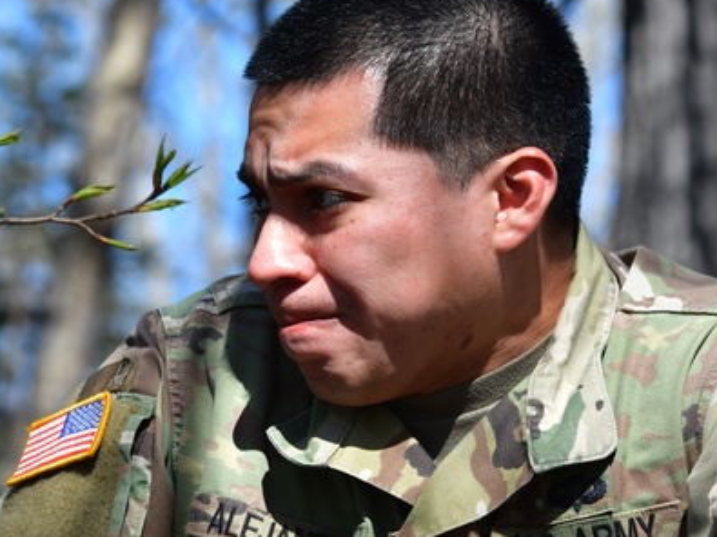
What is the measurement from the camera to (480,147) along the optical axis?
8.86 ft

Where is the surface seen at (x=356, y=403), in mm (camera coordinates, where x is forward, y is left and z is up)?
(2626, 2, -187)

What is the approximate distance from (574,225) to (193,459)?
0.66 metres

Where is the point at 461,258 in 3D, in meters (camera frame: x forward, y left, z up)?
(2.63, -0.14, 0.01)

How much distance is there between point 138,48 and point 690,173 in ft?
24.1

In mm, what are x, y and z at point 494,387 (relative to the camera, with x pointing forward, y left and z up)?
(2707, -192, -169)

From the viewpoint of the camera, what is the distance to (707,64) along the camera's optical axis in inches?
263

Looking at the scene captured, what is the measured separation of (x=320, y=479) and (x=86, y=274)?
10.1 m

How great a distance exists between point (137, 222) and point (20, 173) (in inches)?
64.0

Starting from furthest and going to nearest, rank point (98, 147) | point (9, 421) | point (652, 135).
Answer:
point (9, 421)
point (98, 147)
point (652, 135)

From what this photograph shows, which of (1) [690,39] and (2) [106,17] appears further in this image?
(2) [106,17]

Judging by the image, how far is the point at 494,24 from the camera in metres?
2.84

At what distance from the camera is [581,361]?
2648 mm

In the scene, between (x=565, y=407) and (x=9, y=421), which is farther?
(x=9, y=421)

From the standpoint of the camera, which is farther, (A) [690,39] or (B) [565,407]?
(A) [690,39]

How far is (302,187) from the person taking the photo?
8.55 feet

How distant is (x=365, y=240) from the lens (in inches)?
101

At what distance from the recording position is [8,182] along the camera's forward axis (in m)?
16.2

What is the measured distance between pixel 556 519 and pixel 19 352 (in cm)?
1420

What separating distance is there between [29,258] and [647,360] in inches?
564

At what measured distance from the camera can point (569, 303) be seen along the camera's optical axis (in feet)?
8.99

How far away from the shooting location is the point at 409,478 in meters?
2.60

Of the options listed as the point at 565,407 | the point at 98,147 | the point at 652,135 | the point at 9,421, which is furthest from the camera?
the point at 9,421
